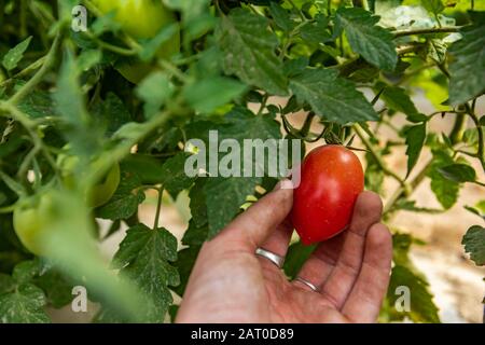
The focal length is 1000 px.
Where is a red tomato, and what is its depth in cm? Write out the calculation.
Pixel: (327, 193)
Edge pixels: (308, 244), (342, 147)
Size in pixels = √((342 − 308)² + (244 − 147)²) = 103 px
Real size ≈ 6.7 cm
Distance from the camera = focal length × real size / size in pixels = 1000 × 6.7 / 103 = 65.0 cm
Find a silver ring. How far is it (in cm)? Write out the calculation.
Pixel: (271, 257)
Edge pixels: (257, 249), (282, 263)
Size in pixels = √((282 − 257)² + (263 − 249)²) = 29 px
Real size ≈ 2.1 cm
Distance from the camera = focal length × real size / size in pixels = 1000 × 2.1 / 29 = 72.4 cm
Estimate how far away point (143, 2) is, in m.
0.583
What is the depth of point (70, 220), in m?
0.481
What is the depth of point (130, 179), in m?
0.689
